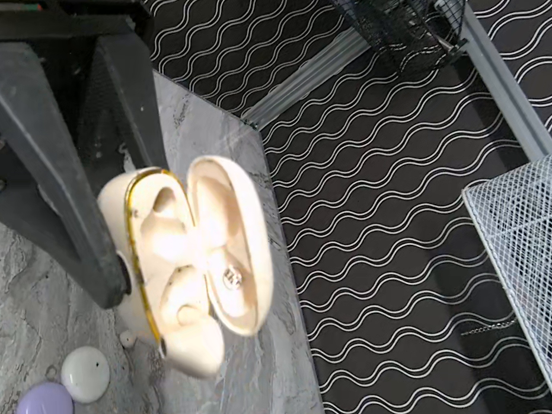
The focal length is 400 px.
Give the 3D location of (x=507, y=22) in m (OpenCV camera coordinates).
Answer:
(0.331, -0.257, 0.701)

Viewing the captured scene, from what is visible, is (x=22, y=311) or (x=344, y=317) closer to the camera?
(x=22, y=311)

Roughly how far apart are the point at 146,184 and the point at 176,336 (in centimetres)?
4.1

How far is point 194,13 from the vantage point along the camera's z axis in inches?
26.71

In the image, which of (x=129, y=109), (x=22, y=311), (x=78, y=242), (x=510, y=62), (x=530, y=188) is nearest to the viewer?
(x=78, y=242)

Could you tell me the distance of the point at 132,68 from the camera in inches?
5.37

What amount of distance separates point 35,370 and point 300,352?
1.468 ft

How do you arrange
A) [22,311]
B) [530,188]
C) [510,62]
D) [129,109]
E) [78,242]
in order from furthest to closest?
[510,62]
[530,188]
[22,311]
[129,109]
[78,242]

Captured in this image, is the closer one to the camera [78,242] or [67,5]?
[78,242]

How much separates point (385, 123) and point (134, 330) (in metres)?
0.721

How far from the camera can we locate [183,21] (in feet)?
2.242

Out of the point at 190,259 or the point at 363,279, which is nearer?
the point at 190,259

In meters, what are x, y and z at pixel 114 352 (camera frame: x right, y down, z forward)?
(-0.174, 0.147, 0.398)

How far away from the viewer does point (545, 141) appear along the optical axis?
60.3cm

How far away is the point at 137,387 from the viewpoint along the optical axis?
15.99 inches

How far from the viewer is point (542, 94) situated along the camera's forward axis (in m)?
0.658

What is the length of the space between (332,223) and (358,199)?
0.061 metres

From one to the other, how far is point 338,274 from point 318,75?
15.06 inches

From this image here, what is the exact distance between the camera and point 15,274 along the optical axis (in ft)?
1.114

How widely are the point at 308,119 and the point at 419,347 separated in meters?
0.453

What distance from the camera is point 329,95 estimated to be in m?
0.859

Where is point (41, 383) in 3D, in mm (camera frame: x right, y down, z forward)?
(-214, 153, 323)

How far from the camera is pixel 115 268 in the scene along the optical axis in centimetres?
10.9
